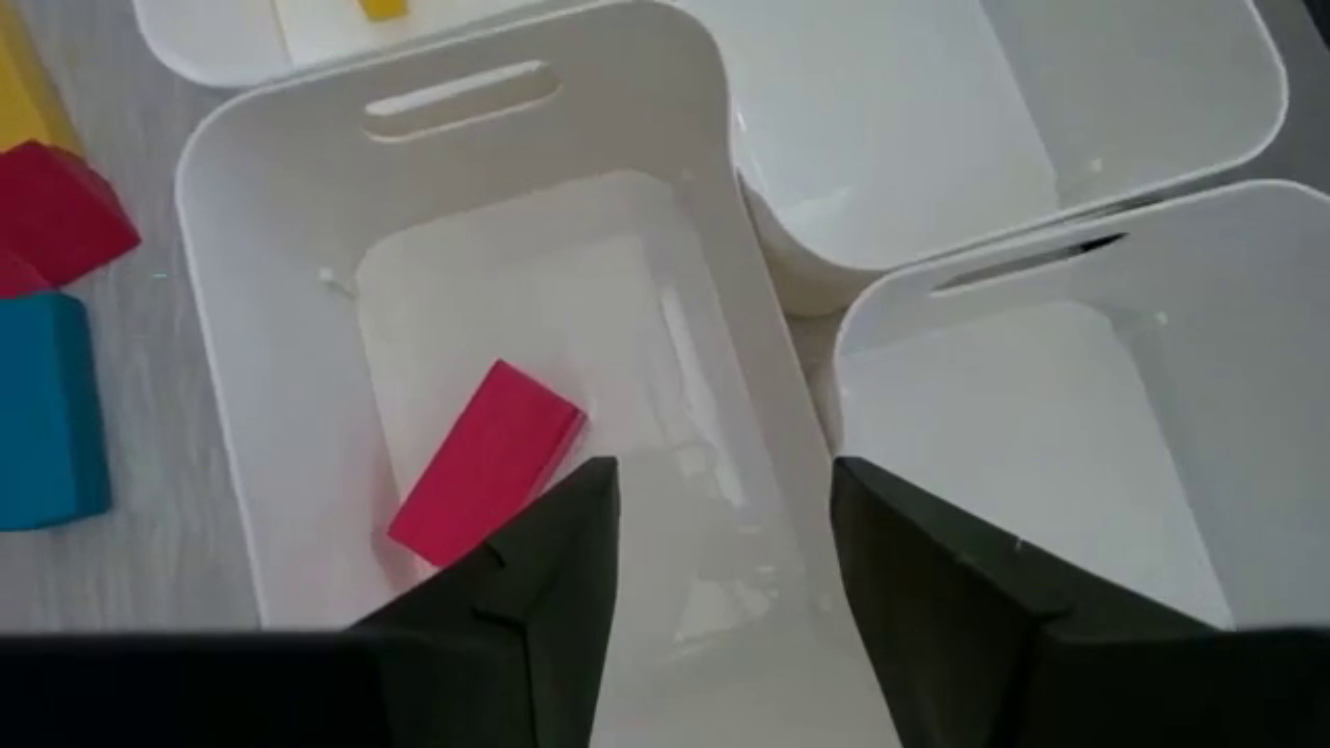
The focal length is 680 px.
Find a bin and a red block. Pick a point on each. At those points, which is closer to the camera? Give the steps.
Bin: pixel (271, 375), depth ~ 17.4 cm
Red block: pixel (483, 462), depth ~ 20.0 cm
Depths: 17.4 < 20.0
Answer: bin
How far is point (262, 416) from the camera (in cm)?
16.4
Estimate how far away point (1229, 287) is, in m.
0.196
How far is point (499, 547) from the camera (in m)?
0.073
